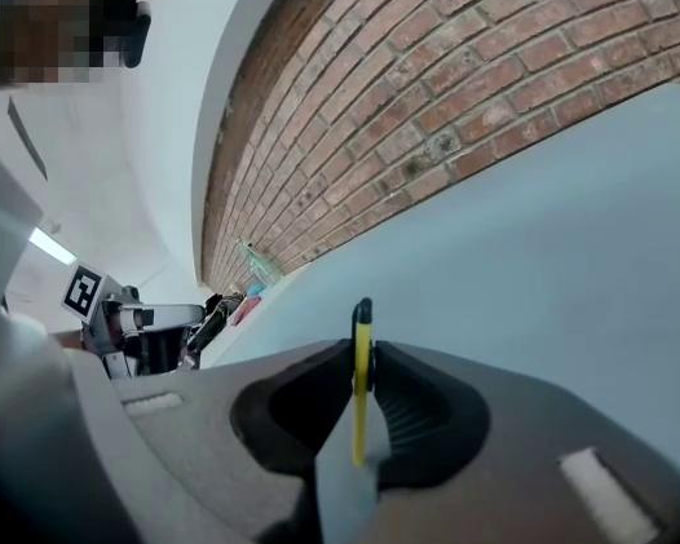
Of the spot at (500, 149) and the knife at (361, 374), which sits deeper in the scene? The spot at (500, 149).
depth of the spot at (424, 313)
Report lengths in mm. 172 mm.
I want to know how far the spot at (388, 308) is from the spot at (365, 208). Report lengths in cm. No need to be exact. 39 cm.
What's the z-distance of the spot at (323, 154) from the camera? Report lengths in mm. 490 mm.
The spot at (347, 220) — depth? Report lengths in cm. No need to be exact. 60 cm.
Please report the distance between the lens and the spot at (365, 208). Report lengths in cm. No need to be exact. 54 cm.
